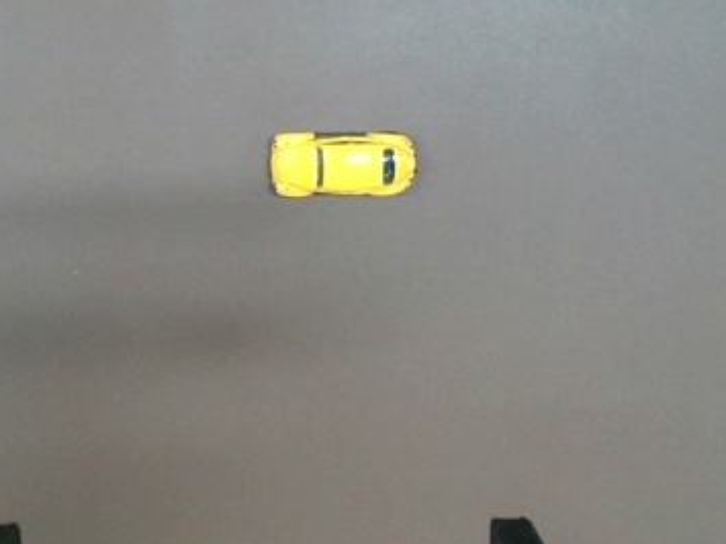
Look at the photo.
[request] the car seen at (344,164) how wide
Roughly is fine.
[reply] 4 cm
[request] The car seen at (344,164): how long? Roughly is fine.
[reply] 11 cm
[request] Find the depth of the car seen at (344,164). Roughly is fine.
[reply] 55 cm
